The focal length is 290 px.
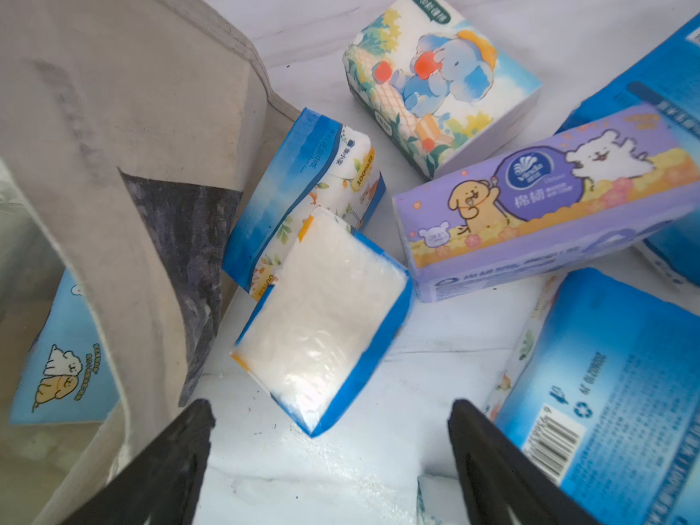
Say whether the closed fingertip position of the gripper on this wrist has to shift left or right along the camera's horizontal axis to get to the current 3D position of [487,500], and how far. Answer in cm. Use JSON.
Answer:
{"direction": "right", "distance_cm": 4.3}

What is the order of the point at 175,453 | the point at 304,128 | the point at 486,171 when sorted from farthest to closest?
1. the point at 304,128
2. the point at 486,171
3. the point at 175,453

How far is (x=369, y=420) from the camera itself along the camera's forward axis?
10.34 inches

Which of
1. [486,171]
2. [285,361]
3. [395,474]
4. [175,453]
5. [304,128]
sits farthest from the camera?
[395,474]

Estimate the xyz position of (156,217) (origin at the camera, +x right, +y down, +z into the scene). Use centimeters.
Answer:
(-9.9, -2.2, 14.3)

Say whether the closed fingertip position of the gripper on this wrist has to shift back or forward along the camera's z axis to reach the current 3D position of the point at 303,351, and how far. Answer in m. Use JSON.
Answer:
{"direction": "forward", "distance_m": 0.050}

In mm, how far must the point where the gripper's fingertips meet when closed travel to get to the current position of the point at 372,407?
183

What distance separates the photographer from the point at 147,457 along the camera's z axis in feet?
0.222

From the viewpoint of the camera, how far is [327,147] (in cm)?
21.1

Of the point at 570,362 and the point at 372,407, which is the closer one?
the point at 570,362

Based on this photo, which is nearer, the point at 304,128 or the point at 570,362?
the point at 570,362

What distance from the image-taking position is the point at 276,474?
0.900 ft

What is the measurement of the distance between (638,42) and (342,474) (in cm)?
41.8

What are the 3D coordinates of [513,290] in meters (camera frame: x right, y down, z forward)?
(0.131, 0.020, 0.250)

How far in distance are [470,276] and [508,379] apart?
9.8 cm

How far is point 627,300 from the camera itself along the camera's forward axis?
6.84 inches

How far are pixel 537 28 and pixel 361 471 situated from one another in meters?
0.400

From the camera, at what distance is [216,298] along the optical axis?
0.217 metres

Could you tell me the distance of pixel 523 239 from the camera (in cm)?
16.2

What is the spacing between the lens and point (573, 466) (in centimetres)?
16.7

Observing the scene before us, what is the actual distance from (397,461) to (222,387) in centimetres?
18.1

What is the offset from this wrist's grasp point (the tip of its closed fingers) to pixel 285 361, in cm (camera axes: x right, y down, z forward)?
(-2.7, -0.1, 5.1)

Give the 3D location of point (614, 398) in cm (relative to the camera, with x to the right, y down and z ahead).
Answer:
(13.7, 6.6, 16.7)

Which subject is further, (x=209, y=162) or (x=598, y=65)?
(x=598, y=65)

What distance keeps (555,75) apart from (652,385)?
23.5 centimetres

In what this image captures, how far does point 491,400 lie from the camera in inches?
9.23

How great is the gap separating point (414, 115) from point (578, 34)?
170 mm
